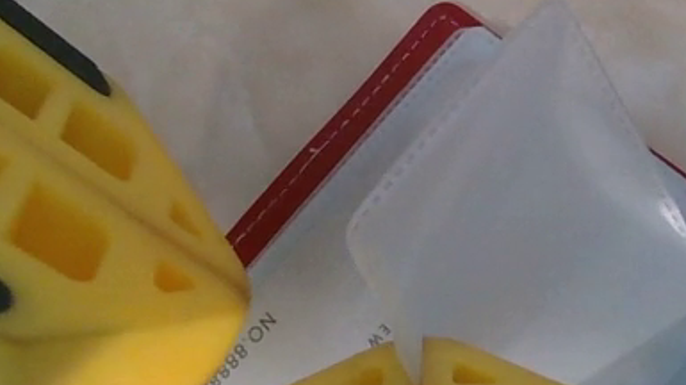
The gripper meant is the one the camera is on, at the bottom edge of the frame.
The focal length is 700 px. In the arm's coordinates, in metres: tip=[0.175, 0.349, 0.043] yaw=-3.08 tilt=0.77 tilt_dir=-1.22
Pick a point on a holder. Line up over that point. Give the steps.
Holder: pixel (359, 125)
Going straight down, the gripper lands at: (463, 360)
Error right in the picture ≈ -0.019 m
Error up in the picture ≈ 0.044 m
Picture right, in the arm's axes = (cos(yaw), sin(yaw)) = (cos(-3.08), sin(-3.08)) = (-0.998, -0.062)
Picture up, in the arm's axes = (-sin(yaw), cos(yaw)) = (0.062, -0.998)
Move = error right * picture right + error up * picture up = -0.019 * (-0.998, -0.062) + 0.044 * (0.062, -0.998) = (0.022, -0.043) m
Goal = tip + move = (0.175, 0.349) + (0.022, -0.043) = (0.197, 0.306) m
Distance to move = sqrt(0.022^2 + (-0.043)^2) = 0.048 m
Lined up before moving (within 0.02 m)? 0.048 >= 0.02, so no
